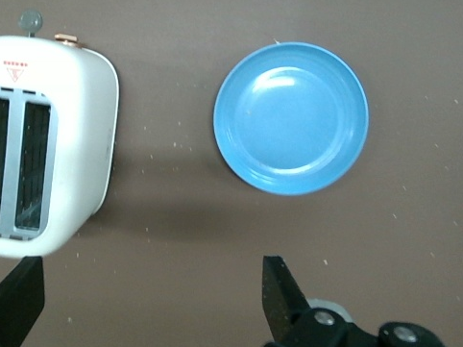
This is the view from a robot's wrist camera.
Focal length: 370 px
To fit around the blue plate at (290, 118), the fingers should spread 19.9 cm.
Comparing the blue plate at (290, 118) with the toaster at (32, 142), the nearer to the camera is the toaster.
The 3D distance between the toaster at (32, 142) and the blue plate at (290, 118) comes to 32.4 cm.
